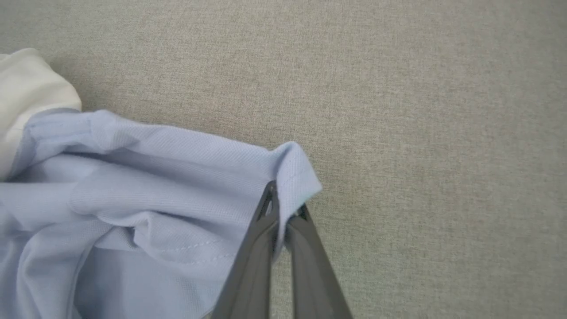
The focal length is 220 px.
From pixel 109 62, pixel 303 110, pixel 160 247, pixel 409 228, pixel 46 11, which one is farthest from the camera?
pixel 46 11

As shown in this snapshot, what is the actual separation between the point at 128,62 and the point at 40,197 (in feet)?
0.410

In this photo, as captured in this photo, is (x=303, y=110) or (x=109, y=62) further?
(x=109, y=62)

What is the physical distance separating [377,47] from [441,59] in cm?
5.0

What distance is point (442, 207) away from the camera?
0.133 metres

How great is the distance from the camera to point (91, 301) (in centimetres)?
13.0

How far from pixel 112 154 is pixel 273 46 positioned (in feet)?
0.465

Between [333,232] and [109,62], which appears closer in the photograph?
[333,232]

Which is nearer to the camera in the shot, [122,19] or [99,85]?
[99,85]

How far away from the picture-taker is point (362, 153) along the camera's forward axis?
0.480 feet

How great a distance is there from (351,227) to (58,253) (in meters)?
0.174

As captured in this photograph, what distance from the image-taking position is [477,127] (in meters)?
0.148

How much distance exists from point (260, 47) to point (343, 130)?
0.098 m

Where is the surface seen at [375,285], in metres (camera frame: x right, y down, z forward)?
(0.053, 0.072, 0.124)

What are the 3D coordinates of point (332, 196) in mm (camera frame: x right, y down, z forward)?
(32, 24, 139)

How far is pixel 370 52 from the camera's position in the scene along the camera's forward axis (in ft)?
0.565

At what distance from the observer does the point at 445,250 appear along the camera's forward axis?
12.6 centimetres

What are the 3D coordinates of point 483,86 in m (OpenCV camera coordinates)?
(0.150, -0.055, 0.158)

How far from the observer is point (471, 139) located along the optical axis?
5.72 inches

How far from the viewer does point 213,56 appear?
7.04 inches

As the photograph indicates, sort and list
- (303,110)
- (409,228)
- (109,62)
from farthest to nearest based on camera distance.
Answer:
(109,62)
(303,110)
(409,228)

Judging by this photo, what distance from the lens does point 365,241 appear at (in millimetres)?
131

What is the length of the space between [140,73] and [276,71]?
11.3cm
